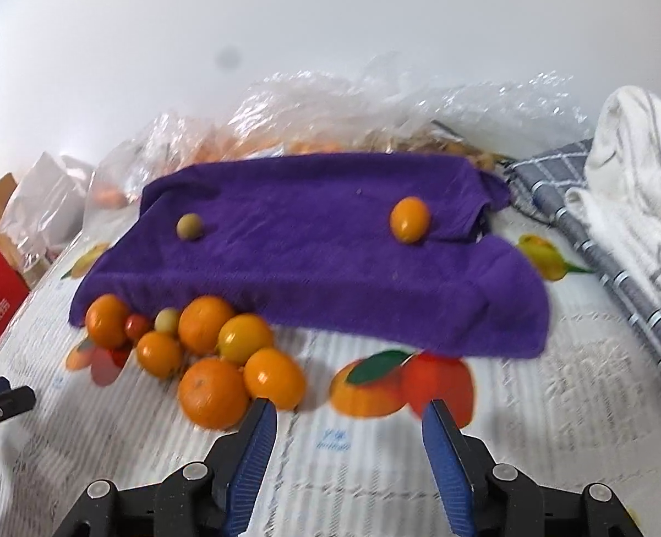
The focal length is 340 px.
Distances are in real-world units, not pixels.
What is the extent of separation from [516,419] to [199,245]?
29.8 centimetres

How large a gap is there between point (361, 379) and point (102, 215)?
0.485 metres

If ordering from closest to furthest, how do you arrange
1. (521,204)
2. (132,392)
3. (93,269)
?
1. (132,392)
2. (93,269)
3. (521,204)

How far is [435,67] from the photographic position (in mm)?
380

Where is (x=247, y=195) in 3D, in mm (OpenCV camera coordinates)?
(-95, -87, 379)

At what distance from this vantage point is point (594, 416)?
0.449ft

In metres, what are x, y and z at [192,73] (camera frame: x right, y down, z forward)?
(-0.216, -0.314, 0.438)

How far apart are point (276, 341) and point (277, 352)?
3.7 centimetres

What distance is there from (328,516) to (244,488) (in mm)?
92

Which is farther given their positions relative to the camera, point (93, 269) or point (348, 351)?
point (93, 269)

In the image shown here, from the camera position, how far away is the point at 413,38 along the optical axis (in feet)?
1.181

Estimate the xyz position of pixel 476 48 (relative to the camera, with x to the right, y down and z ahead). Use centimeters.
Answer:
(18.1, -29.8, 34.7)

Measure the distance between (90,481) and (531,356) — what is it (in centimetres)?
29.4

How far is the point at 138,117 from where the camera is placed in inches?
19.62

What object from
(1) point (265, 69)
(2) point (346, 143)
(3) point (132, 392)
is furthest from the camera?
(1) point (265, 69)

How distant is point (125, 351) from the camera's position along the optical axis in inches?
8.91

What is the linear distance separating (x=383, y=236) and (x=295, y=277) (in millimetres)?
104

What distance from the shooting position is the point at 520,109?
28.5 cm

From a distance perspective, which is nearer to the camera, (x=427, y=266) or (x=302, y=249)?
(x=427, y=266)

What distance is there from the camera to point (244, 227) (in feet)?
1.062

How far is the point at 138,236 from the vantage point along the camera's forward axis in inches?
11.84

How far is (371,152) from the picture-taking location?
13.71 inches

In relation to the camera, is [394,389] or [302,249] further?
[302,249]
